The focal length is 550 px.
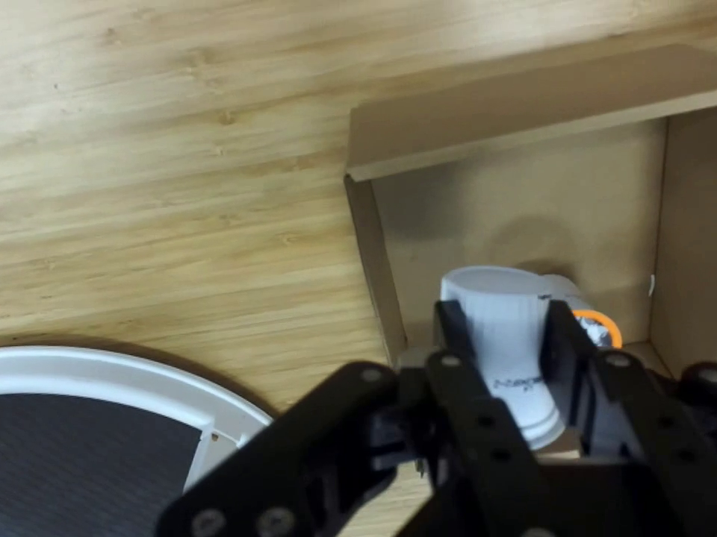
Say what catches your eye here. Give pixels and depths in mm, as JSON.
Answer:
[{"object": "white can", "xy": [500, 322], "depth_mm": 149}]

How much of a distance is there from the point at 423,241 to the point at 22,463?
285mm

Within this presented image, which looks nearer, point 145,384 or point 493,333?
point 493,333

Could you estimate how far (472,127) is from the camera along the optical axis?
19.1 cm

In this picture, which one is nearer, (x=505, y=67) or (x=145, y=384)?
(x=505, y=67)

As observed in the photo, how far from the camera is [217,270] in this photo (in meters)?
0.302

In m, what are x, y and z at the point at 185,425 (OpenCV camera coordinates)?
(-0.100, 0.092, 0.330)

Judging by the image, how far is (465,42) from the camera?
0.768ft

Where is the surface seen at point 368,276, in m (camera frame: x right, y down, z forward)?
(0.004, 0.003, 0.232)

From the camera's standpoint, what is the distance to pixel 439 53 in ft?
0.778

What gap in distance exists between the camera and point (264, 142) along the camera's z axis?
263 millimetres

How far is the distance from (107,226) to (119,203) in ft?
0.051

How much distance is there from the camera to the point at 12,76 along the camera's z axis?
0.252m

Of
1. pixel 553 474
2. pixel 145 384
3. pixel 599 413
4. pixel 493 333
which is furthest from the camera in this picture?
pixel 145 384

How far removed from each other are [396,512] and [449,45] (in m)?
0.333

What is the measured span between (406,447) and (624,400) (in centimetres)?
4.7

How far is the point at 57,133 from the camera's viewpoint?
0.870 feet

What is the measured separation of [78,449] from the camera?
34.8cm
